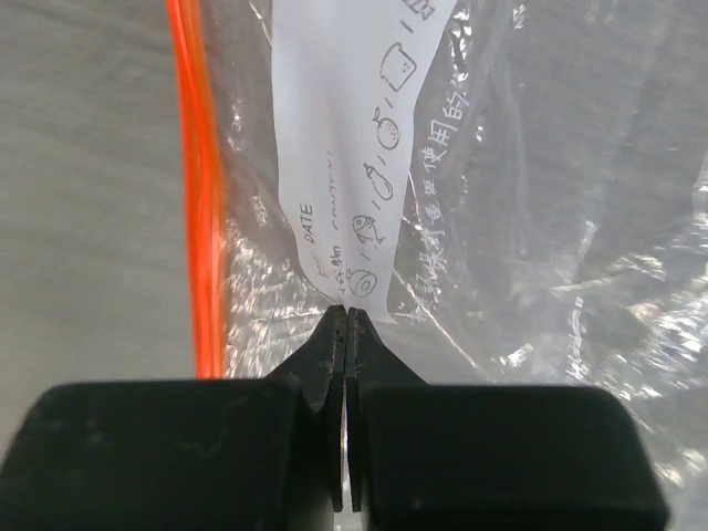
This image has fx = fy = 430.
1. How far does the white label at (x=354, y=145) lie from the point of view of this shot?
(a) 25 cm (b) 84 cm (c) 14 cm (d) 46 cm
c
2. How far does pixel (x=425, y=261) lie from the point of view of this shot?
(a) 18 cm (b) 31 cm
a
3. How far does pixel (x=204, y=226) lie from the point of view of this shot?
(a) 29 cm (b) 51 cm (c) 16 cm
c
